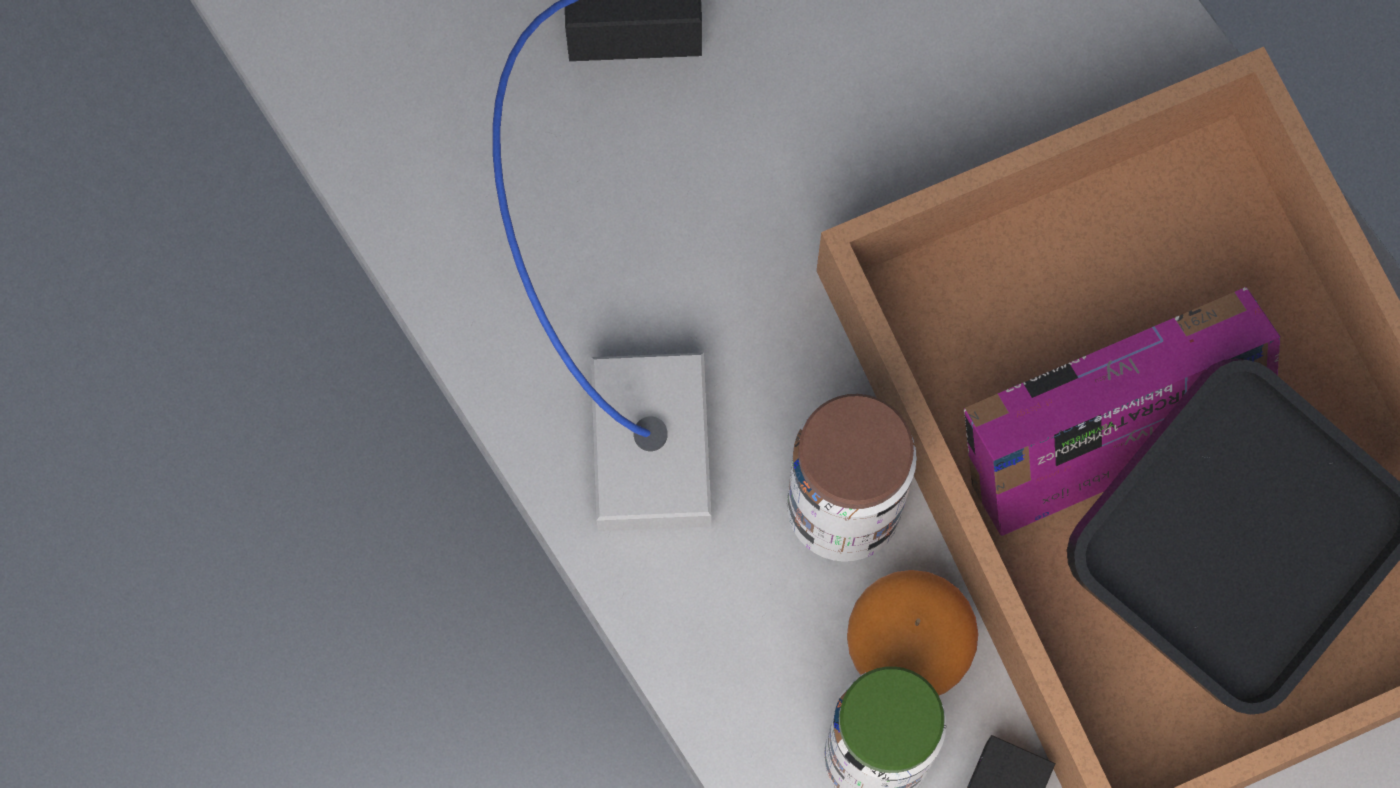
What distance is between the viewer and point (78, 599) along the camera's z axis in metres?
2.45

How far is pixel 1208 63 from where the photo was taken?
5.889 ft

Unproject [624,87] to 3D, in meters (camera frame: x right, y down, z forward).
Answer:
(-0.049, -0.197, 1.791)

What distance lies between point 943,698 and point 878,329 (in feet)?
0.74

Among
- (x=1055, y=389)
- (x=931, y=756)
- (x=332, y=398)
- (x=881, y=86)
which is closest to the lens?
(x=931, y=756)

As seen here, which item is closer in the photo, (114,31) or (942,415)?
(942,415)

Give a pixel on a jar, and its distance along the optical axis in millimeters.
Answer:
[850, 477], 1571 millimeters

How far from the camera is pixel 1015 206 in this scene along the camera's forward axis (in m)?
1.76

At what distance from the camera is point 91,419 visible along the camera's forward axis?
2499 mm

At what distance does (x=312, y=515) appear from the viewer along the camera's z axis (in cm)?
247.5

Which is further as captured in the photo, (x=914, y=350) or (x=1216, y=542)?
(x=914, y=350)

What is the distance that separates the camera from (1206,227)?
5.779 feet

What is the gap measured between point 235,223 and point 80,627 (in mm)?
394

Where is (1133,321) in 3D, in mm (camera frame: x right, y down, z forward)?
(272, -45, 1745)

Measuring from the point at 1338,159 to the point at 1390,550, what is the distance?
3.308 ft

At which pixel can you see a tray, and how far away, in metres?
(1241, 536), 1.626 metres

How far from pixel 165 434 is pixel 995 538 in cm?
102.9

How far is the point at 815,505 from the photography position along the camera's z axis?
159.4cm

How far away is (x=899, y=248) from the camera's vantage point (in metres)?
1.74
